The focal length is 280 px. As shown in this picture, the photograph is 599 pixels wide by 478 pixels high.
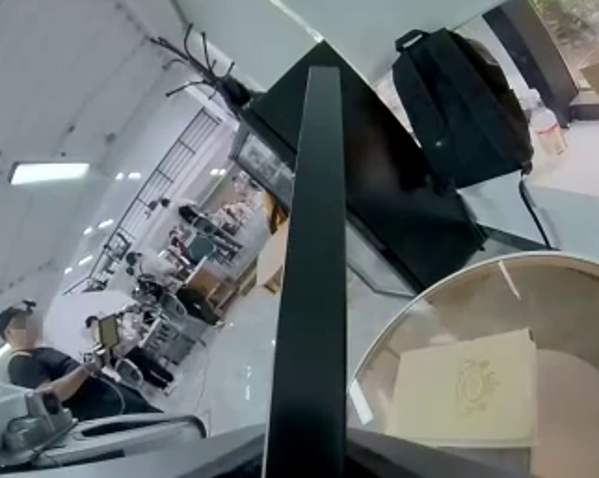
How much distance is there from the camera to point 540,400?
1.374 ft

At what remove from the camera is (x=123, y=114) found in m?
3.683

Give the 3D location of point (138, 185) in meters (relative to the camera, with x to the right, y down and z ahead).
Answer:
(-2.714, -0.980, 4.445)

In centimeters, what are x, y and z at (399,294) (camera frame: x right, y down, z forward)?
(51.6, 28.0, 138.3)

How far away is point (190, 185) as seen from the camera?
460.9cm

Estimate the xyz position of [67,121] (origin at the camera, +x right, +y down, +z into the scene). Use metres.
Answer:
(-2.678, -1.470, 2.712)

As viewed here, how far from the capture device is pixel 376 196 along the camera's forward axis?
3.488ft

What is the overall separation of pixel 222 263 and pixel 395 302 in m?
3.604

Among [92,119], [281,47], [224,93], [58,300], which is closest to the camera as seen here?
[224,93]

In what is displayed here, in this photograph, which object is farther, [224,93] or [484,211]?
[224,93]

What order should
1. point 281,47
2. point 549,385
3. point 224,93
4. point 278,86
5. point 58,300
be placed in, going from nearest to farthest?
point 549,385 < point 278,86 < point 224,93 < point 281,47 < point 58,300

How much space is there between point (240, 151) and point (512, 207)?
106.0 centimetres

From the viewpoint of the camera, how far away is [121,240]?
4484 millimetres

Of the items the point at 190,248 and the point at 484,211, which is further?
the point at 190,248

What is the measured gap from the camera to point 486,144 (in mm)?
739

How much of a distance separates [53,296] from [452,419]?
21.057 feet

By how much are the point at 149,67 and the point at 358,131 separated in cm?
389.4

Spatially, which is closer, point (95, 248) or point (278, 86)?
point (278, 86)

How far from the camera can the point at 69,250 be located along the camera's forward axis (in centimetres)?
438.7

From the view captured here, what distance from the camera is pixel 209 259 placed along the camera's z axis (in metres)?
4.497

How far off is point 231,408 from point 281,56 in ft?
9.140

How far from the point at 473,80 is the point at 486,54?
10.6cm

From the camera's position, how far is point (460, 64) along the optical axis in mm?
699
